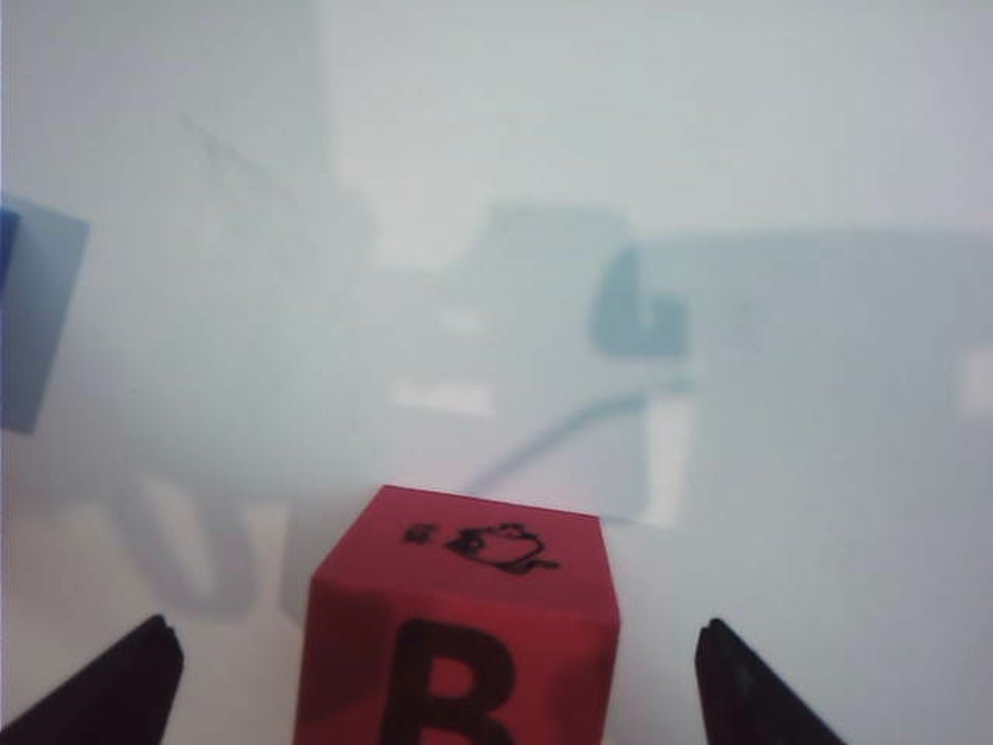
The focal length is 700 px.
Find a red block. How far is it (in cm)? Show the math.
Position in the image: (458, 623)
Opposite edges: (307, 611), (618, 643)
Span in the image = sqrt((618 - 307)**2 + (643 - 611)**2) = 313 px
Physical span ~ 4.7 cm
Distance = focal length * physical span / span in the image = 700 * 4.7 / 313 = 10.5 cm
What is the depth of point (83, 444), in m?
0.16
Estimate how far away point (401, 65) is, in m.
0.14
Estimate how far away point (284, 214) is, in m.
0.15
